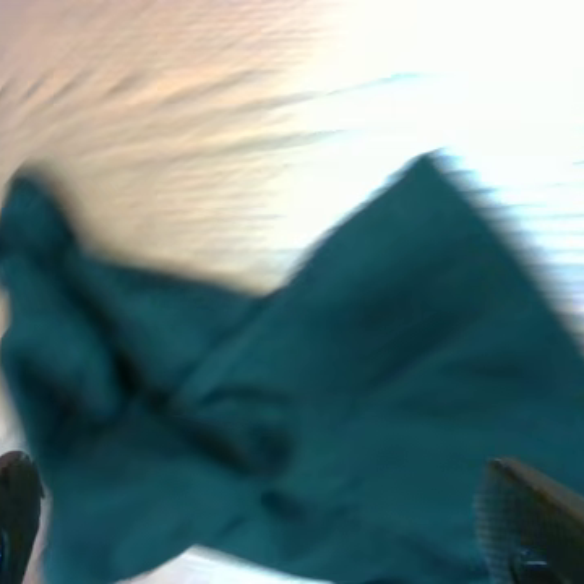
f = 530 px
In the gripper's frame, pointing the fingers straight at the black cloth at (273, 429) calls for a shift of 9 mm right and 145 mm down.
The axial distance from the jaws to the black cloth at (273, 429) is 192 mm.
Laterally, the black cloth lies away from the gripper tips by 9 mm right.
